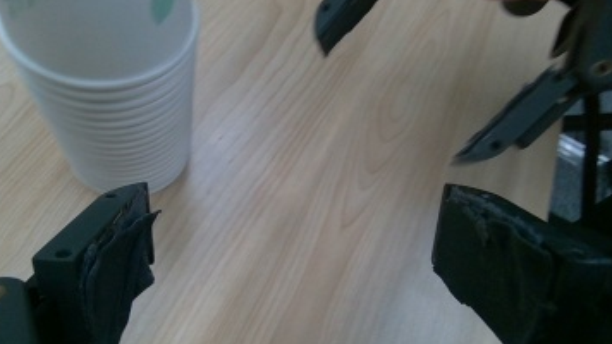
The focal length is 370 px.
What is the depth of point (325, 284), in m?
0.213
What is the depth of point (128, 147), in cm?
16.7
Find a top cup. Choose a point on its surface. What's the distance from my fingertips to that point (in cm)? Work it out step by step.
Where the fingertips would meet: at (289, 206), depth ~ 11.2 cm
Top cup: at (95, 38), depth ~ 11.5 cm
Ahead = object depth - fingertip depth = 11.5 - 11.2 = 0.3 cm
Right of the fingertips ~ -6.0 cm
Down from the fingertips ~ -5.2 cm
Straight-line distance = sqrt(ahead**2 + right**2 + down**2) = sqrt(0.3**2 + (-6.0)**2 + (-5.2)**2) = 7.9 cm
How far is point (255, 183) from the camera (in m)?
0.231
